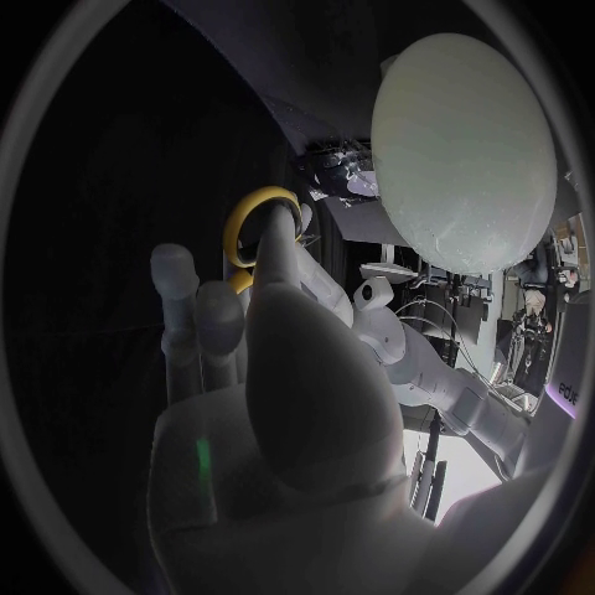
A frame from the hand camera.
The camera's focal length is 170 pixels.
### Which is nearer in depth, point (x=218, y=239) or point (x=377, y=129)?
Point (x=377, y=129)

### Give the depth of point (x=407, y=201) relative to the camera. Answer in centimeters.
9.3 cm

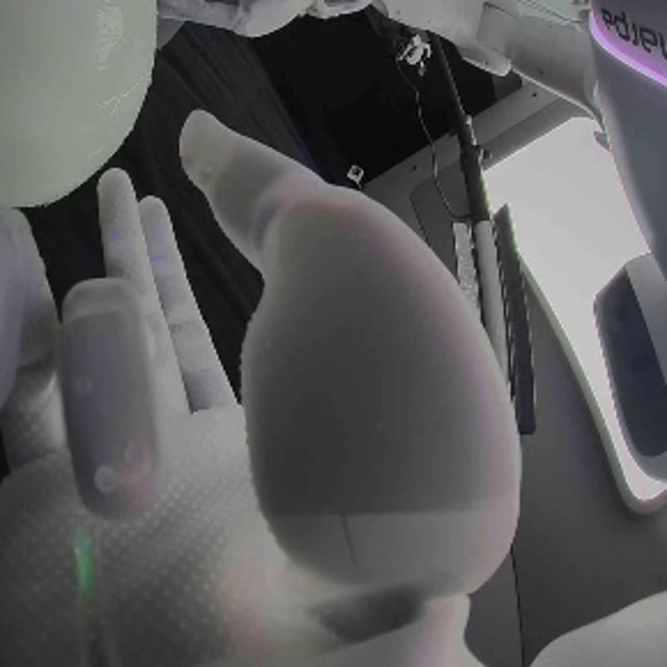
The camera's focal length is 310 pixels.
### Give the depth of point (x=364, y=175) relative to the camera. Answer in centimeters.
287.6 cm

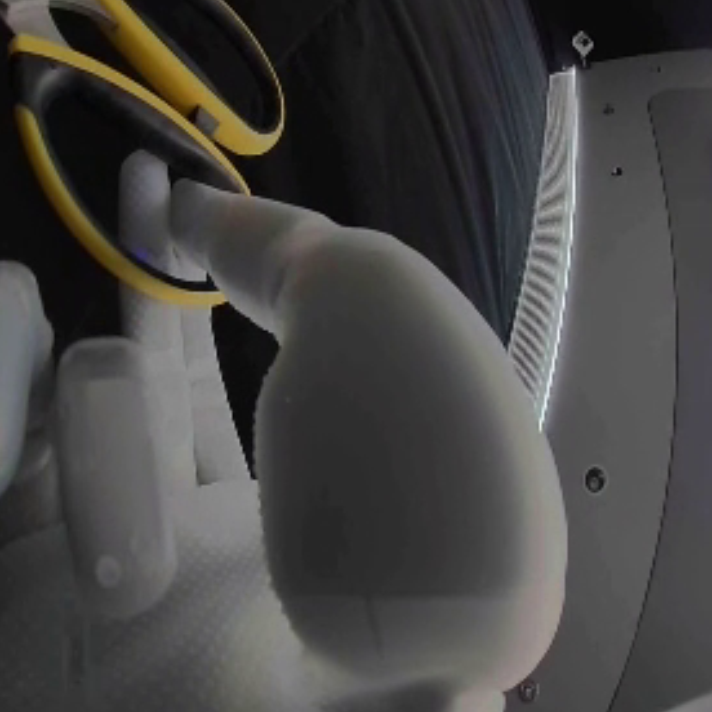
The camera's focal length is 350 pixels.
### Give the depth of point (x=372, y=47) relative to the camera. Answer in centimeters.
73.0 cm

